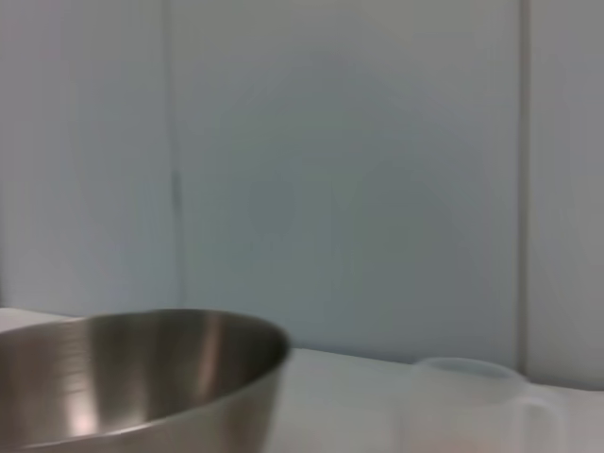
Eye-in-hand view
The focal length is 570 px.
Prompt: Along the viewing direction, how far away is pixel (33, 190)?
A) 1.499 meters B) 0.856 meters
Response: B

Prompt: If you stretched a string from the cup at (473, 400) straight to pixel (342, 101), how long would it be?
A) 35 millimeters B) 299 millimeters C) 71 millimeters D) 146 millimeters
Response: B

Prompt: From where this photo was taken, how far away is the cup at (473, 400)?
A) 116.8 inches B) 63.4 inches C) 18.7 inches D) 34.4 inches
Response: C

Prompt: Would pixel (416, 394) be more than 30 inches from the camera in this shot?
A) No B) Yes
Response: A

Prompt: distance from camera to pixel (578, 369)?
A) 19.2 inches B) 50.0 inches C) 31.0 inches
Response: A

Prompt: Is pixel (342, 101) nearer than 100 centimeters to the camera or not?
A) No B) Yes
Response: B

